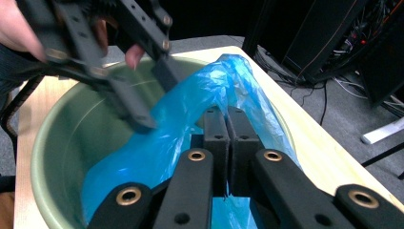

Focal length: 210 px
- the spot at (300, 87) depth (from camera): 165.6 cm
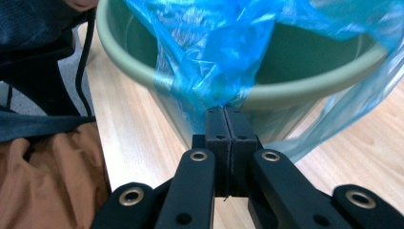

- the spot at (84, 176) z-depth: 30.3 cm
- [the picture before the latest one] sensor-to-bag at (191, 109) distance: 12.9 cm
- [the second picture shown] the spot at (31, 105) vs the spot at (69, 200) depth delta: 96.7 cm
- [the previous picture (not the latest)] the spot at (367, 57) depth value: 168.5 cm
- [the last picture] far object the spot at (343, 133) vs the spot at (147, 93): the spot at (147, 93)
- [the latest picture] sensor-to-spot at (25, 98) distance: 127.9 cm
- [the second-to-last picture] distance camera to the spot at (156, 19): 16.2 cm
